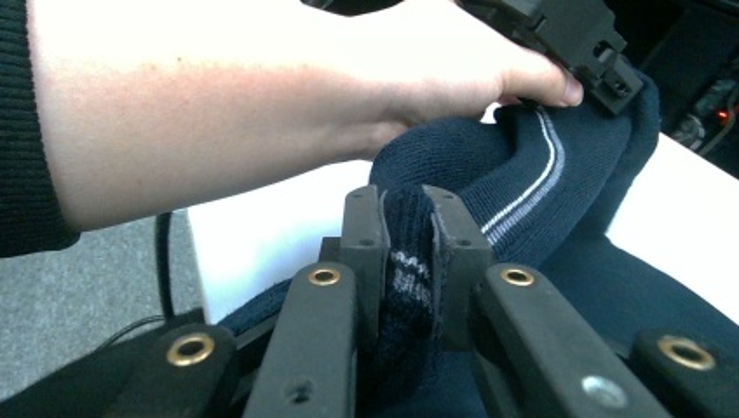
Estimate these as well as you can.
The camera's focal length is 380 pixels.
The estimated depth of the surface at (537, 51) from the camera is 20.2cm.
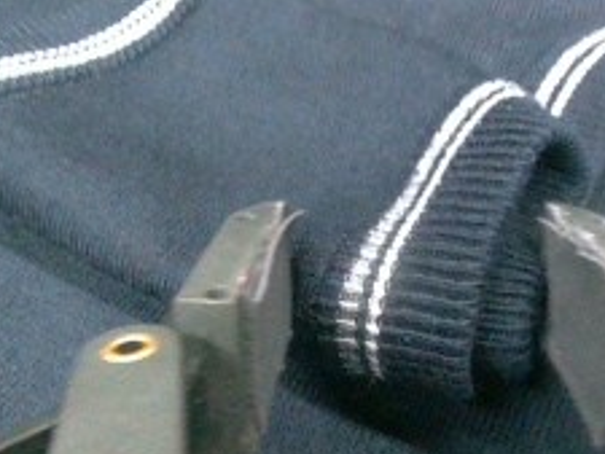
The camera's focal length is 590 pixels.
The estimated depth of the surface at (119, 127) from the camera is 16.0cm.
